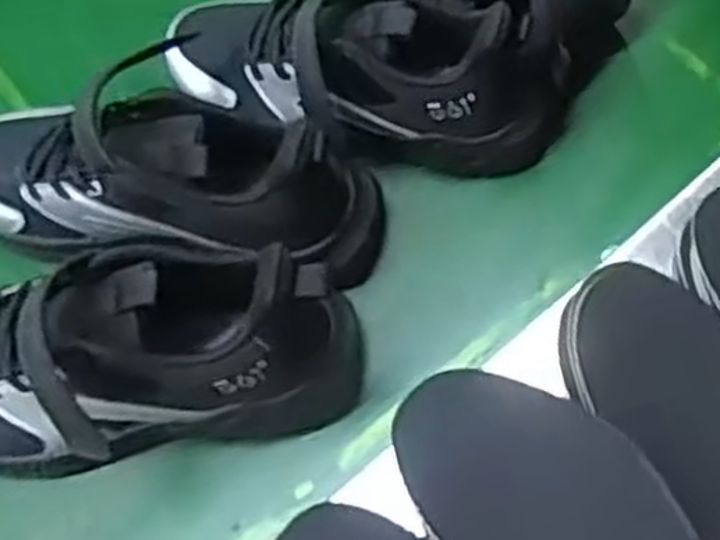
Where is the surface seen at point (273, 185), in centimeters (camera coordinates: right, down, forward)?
(-4.0, -4.3, 51.5)

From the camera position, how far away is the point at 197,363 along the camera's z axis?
0.51m

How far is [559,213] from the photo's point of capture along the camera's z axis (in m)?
0.57

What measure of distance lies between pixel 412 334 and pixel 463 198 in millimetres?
88

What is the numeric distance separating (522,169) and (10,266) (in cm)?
30.3

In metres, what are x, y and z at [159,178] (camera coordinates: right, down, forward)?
(-0.098, -0.048, 0.536)

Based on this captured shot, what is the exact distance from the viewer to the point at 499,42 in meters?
0.51

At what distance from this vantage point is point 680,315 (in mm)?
455

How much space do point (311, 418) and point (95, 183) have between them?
0.547 feet

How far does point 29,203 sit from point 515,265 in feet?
0.87

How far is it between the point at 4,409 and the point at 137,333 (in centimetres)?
9.3

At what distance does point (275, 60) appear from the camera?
22.97 inches

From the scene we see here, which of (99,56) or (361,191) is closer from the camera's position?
(361,191)

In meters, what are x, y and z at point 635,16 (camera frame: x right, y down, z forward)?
(0.180, -0.166, 0.627)

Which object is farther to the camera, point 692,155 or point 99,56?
point 99,56

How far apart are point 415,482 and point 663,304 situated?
0.15m

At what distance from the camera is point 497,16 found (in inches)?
20.07

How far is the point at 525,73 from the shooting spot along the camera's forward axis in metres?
0.55

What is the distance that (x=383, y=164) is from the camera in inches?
24.28

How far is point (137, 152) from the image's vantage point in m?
0.54
